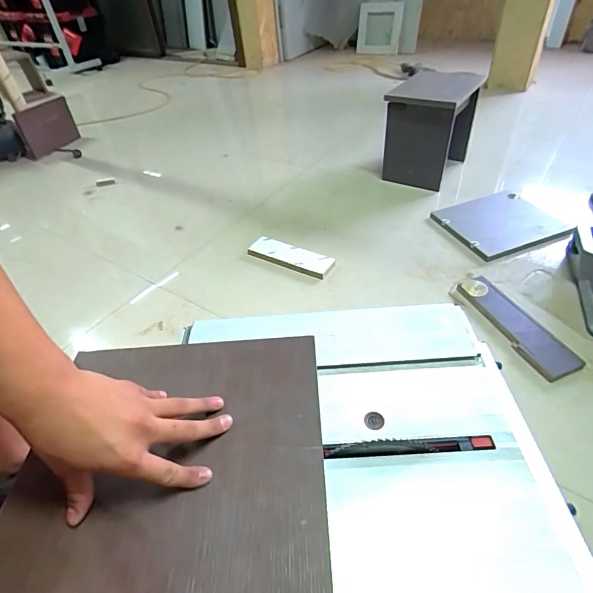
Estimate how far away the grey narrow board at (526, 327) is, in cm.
87.5
